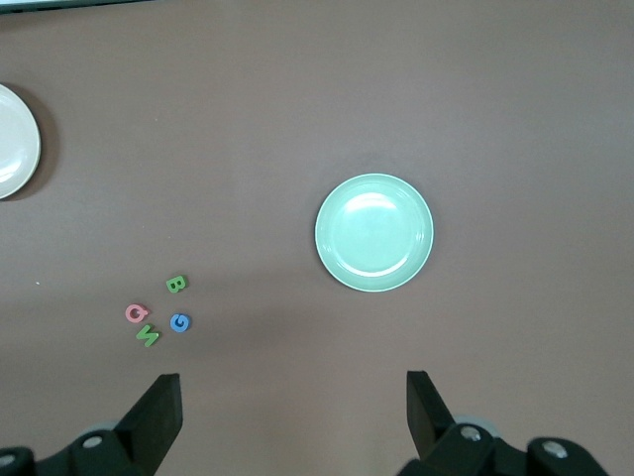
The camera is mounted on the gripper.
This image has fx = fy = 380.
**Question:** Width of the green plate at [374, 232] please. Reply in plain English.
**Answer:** Approximately 8 in.

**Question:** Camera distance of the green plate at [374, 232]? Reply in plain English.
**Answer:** It's roughly 26 in from the lens.

